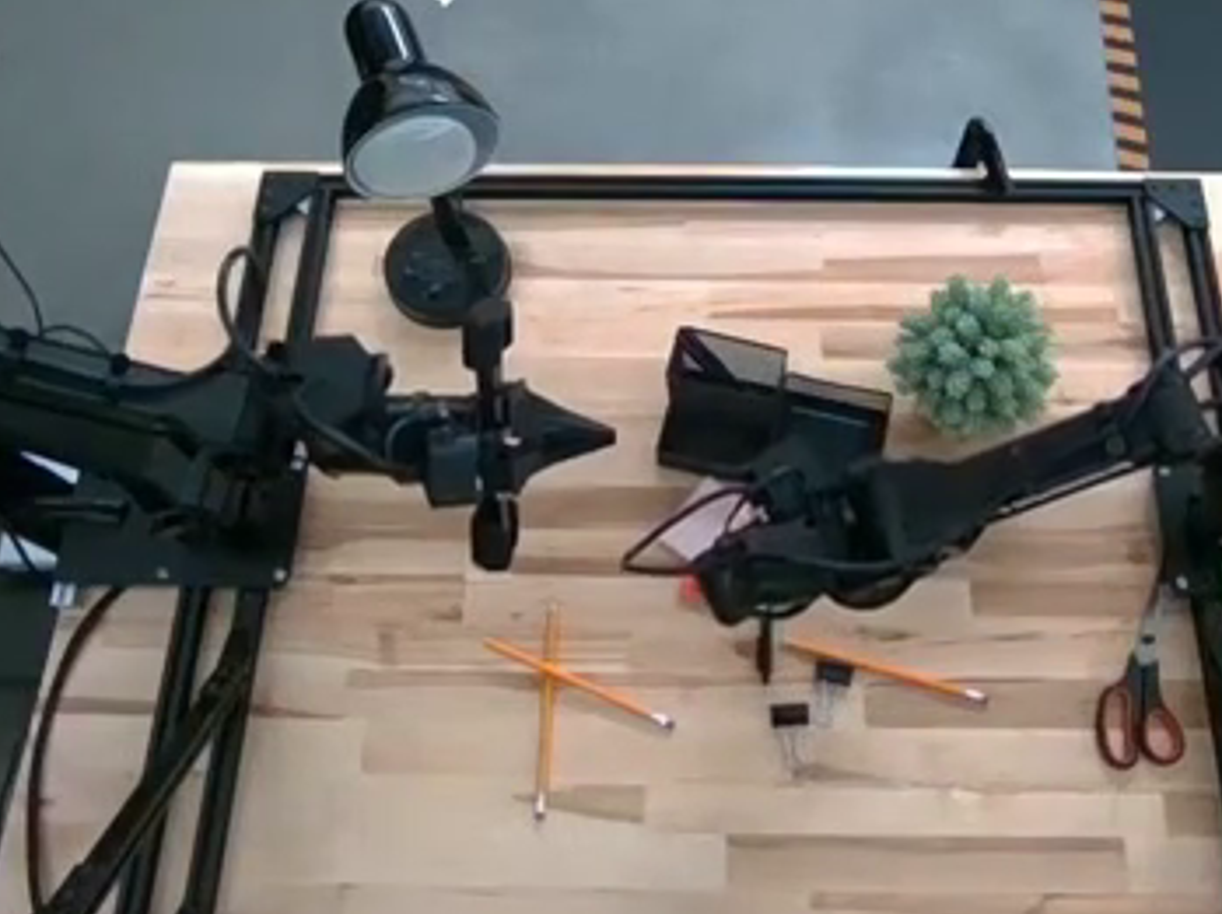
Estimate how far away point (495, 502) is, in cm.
80.2
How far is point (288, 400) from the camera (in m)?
0.693
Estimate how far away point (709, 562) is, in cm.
86.7
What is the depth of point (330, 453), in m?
0.766
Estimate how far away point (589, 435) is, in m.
0.787
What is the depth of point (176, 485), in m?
0.881
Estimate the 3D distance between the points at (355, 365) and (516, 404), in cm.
11.1
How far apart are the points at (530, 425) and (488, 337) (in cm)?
7.0
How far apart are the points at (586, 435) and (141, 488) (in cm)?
38.0
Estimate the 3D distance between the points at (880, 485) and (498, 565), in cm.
27.3
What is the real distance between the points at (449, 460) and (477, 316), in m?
0.100
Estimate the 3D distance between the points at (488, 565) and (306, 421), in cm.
16.8
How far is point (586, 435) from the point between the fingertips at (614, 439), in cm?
2.2
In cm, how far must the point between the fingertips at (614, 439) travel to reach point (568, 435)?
3.4
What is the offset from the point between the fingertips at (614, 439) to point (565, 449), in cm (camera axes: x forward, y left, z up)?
-1.1, 3.4, -0.7
